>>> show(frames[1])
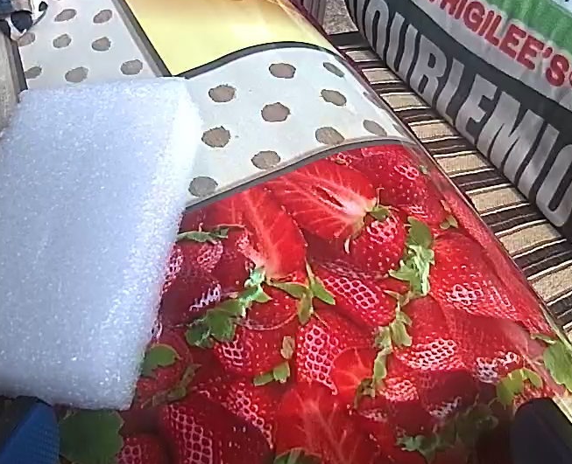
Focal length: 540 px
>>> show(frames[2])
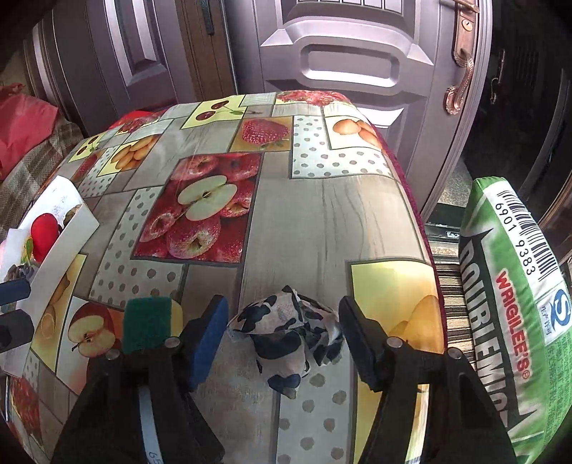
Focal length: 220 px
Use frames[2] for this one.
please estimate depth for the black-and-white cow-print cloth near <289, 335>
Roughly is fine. 110 mm.
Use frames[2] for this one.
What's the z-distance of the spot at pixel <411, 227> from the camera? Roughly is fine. 183 mm.
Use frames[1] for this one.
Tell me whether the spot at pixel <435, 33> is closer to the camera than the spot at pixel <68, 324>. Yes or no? No.
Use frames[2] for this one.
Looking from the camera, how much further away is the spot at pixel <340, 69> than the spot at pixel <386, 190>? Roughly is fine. 280 mm.
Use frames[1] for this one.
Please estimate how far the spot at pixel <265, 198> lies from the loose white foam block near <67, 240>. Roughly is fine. 55 mm.
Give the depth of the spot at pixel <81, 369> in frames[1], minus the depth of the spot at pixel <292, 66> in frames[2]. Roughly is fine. -404 mm.
